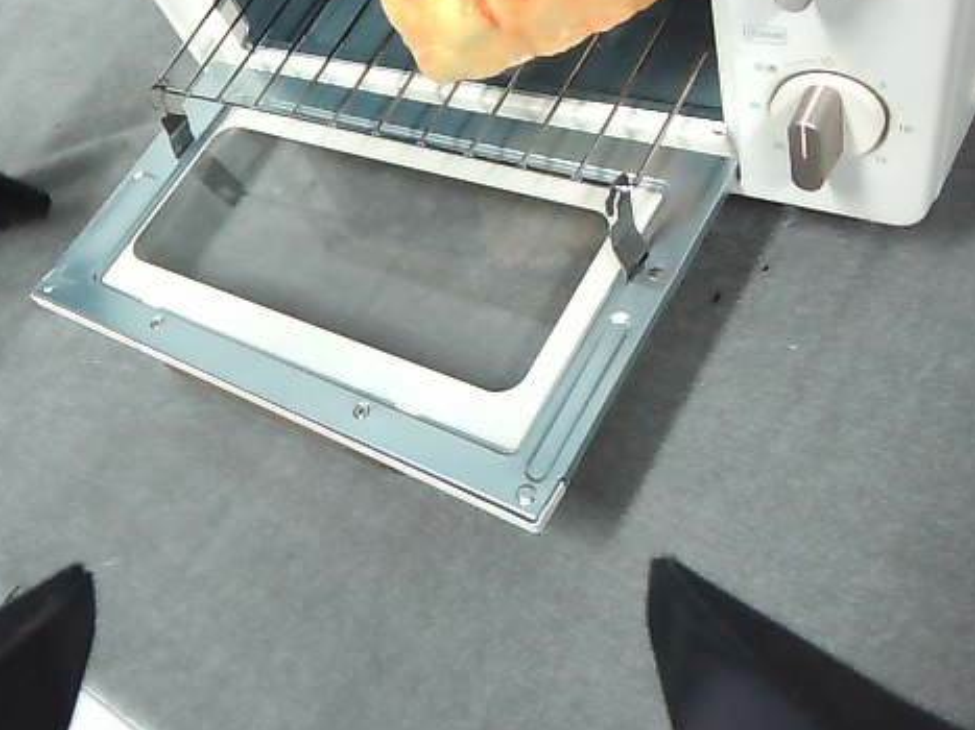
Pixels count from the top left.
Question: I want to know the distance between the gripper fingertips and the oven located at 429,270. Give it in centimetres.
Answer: 33 cm

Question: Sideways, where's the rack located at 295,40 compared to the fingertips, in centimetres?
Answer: 4 cm to the left

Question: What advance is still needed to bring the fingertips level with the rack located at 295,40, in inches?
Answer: 17 in

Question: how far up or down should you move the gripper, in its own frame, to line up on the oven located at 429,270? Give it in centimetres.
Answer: 4 cm down

